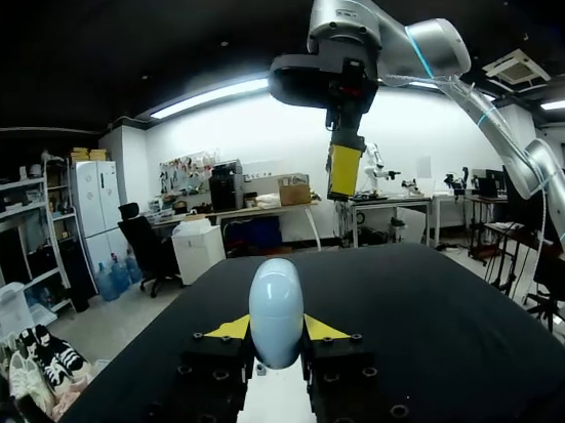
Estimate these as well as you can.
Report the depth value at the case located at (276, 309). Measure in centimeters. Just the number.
7.5

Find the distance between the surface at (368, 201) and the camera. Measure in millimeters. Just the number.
2095

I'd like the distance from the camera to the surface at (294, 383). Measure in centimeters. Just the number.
18.0

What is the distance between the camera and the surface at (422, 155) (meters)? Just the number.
2.770

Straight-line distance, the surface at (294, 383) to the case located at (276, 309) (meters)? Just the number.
0.182

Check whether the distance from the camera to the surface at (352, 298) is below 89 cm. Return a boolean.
true

